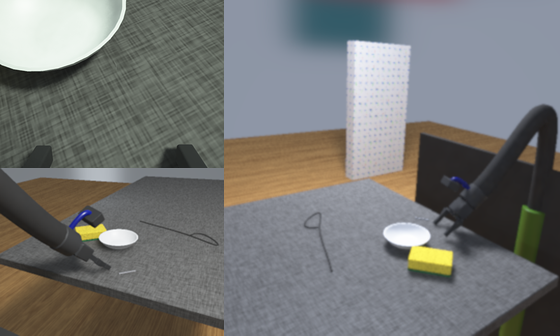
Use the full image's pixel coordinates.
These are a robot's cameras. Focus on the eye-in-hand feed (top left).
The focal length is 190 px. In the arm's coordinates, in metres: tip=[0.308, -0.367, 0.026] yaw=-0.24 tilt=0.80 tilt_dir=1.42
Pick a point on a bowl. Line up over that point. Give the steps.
Bowl: pixel (55, 31)
Spot straight below the gripper: (115, 154)
Offset right in the picture ≈ -0.058 m
Offset up in the picture ≈ 0.116 m
Picture right, in the arm's axes = (cos(yaw), sin(yaw)) = (cos(-0.24), sin(-0.24)) = (0.971, -0.238)
Picture up, in the arm's axes = (-sin(yaw), cos(yaw)) = (0.238, 0.971)
Move = offset right × picture right + offset up × picture up = -0.058 × (0.971, -0.238) + 0.116 × (0.238, 0.971) = (-0.029, 0.126) m
New position = tip + move = (0.308, -0.367) + (-0.029, 0.126) = (0.279, -0.241) m
Length of the move = √((-0.029)² + 0.126²) = 0.129 m
Lined up to begin with (within 0.02 m)? 0.129 ≥ 0.02, so no
